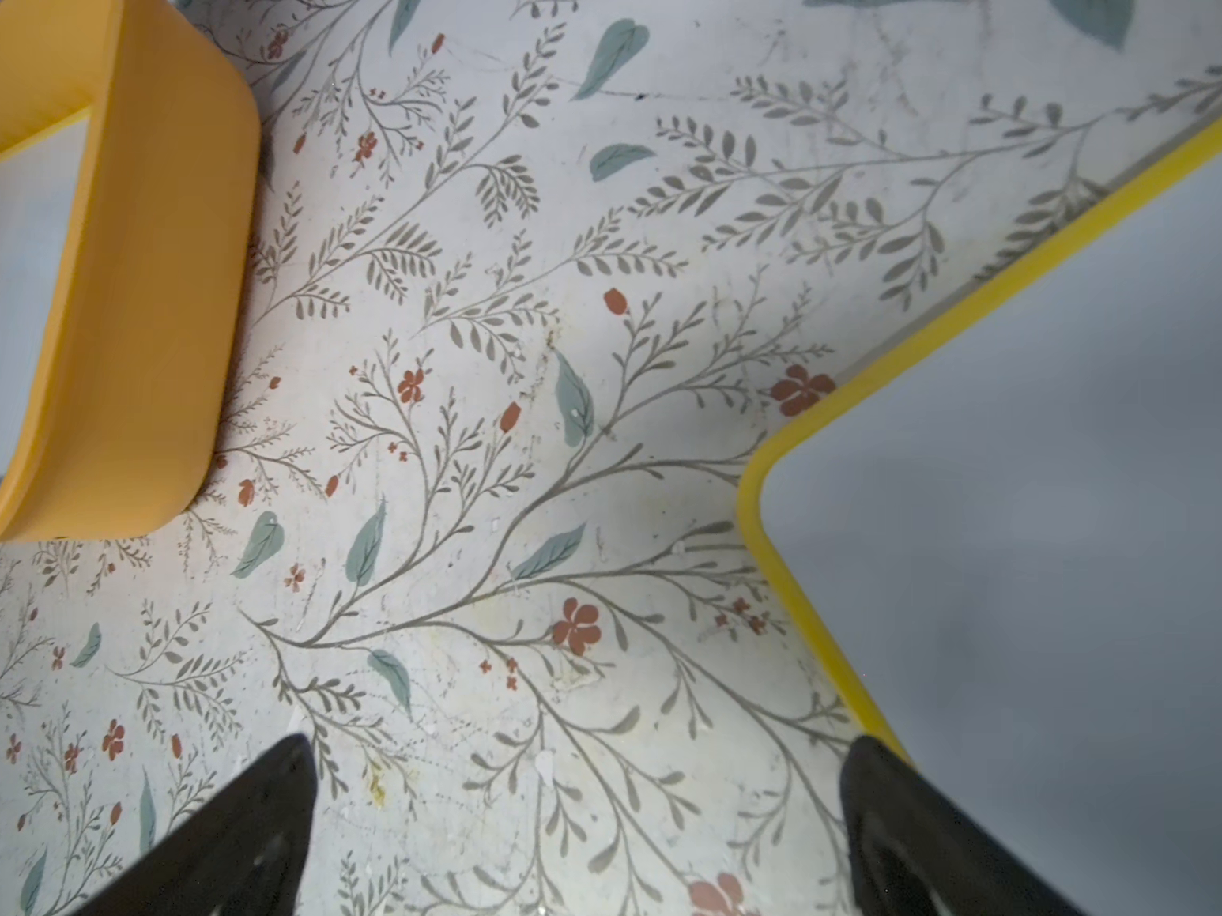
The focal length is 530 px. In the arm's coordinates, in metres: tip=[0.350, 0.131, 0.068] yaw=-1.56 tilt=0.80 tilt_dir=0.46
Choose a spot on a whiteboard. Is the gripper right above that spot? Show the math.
Whiteboard: at (1069, 535)
Spot straight below the gripper: (673, 712)
Gap right in the picture ≈ 0.091 m
Gap up in the picture ≈ 0.041 m
Picture right, in the arm's axes = (cos(yaw), sin(yaw)) = (cos(-1.56), sin(-1.56)) = (0.011, -1.000)
Picture up, in the arm's axes = (-sin(yaw), cos(yaw)) = (1.000, 0.011)
Move = gap right × picture right + gap up × picture up = 0.091 × (0.011, -1.000) + 0.041 × (1.000, 0.011) = (0.042, -0.091) m
Target = tip + move = (0.350, 0.131) + (0.042, -0.091) = (0.392, 0.040) m
Distance to move = √(0.042² + (-0.091)²) = 0.100 m
Lined up (within 0.02 m)? 0.100 ≥ 0.02, so no
